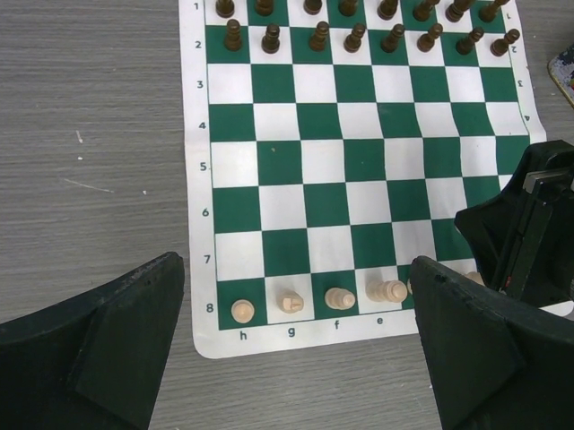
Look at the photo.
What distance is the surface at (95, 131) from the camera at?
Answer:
12.2 in.
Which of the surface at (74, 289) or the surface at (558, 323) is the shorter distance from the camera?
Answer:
The surface at (558, 323).
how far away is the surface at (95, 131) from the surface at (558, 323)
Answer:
12.8 in.
